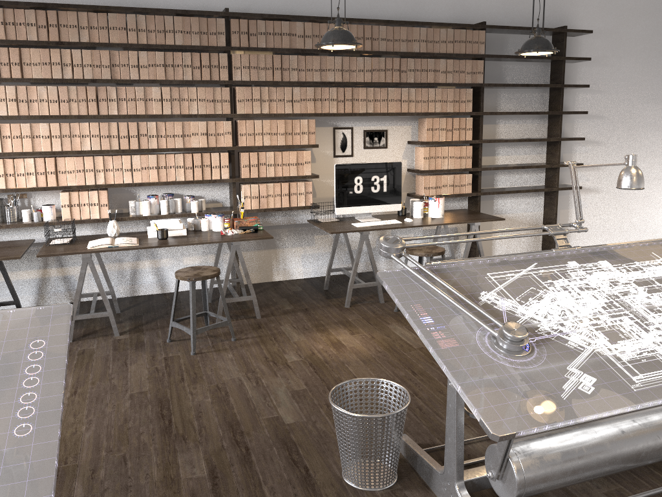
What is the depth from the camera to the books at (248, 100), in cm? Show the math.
Edge pixels: (247, 86), (249, 113)
Physical size across the line of sight ≈ 23.3 cm
Apparent size = √((249 − 247)² + (113 − 86)²) = 27 px
Focal length ≈ 570 px
Depth = focal length × physical size ÷ apparent size = 570 × 23.3 ÷ 27 = 491.9 cm
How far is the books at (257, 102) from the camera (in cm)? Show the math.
Edge pixels: (256, 86), (257, 113)
Physical size across the line of sight ≈ 23.4 cm
Apparent size = √((257 − 256)² + (113 − 86)²) = 27 px
Depth = focal length × physical size ÷ apparent size = 570 × 23.4 ÷ 27 = 494.0 cm
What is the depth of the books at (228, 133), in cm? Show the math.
Edge pixels: (227, 121), (228, 146)
Physical size across the line of sight ≈ 22.1 cm
Apparent size = √((228 − 227)² + (146 − 121)²) = 25 px
Depth = focal length × physical size ÷ apparent size = 570 × 22.1 ÷ 25 = 503.9 cm
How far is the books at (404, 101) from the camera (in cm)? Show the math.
Edge pixels: (405, 87), (404, 112)
Physical size across the line of sight ≈ 23.7 cm
Apparent size = √((405 − 404)² + (112 − 87)²) = 25 px
Depth = focal length × physical size ÷ apparent size = 570 × 23.7 ÷ 25 = 540.4 cm
